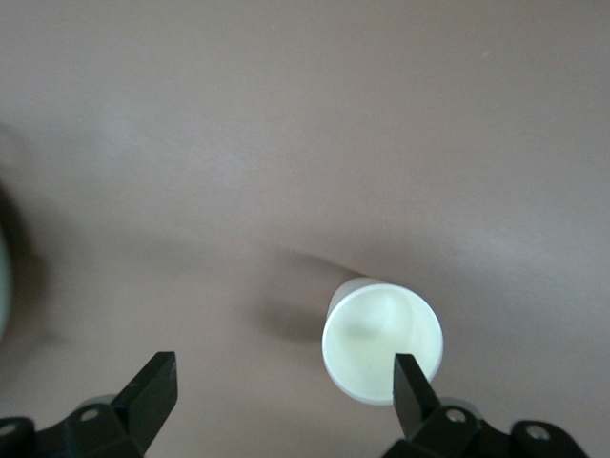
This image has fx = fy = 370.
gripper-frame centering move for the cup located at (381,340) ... 2.6 inches to the right and 1.1 inches down
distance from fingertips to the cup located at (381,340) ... 5.2 inches
